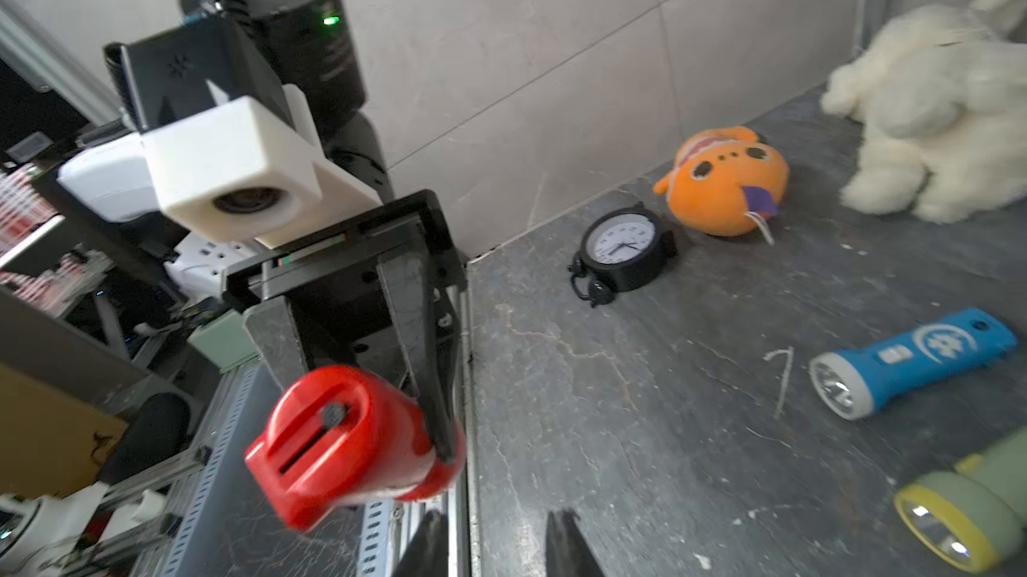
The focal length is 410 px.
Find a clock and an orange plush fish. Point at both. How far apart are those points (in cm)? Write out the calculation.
Clock: at (629, 245), depth: about 50.8 cm
Orange plush fish: at (725, 182), depth: about 42.4 cm
Gap in the image plane: about 9.1 cm
Depth gap = 50.8 - 42.4 = 8.4 cm
Distance = sqrt(gap in the image plane^2 + depth gap^2) = sqrt(9.1^2 + 8.4^2) = 12.4 cm
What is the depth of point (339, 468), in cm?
11.0
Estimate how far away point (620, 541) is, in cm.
34.6
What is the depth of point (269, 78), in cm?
12.8
